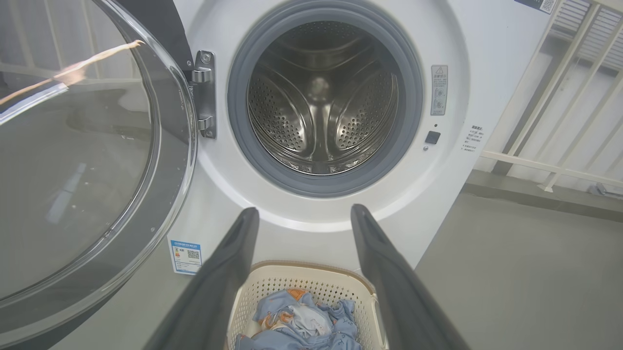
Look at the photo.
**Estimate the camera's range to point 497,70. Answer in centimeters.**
Depth: 35 cm.

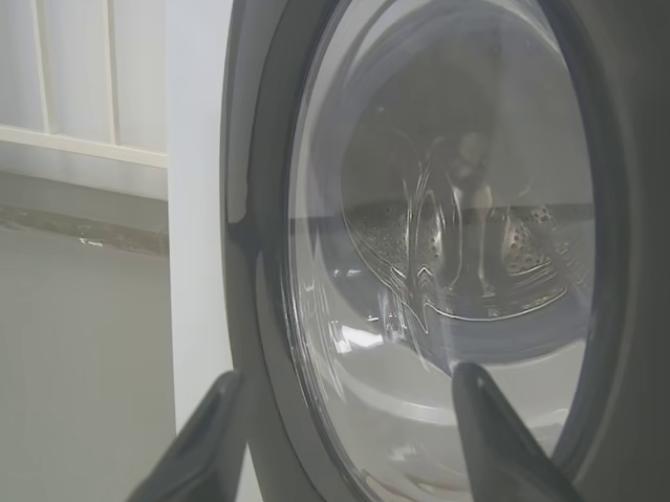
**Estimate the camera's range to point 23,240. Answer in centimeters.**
Depth: 131 cm.

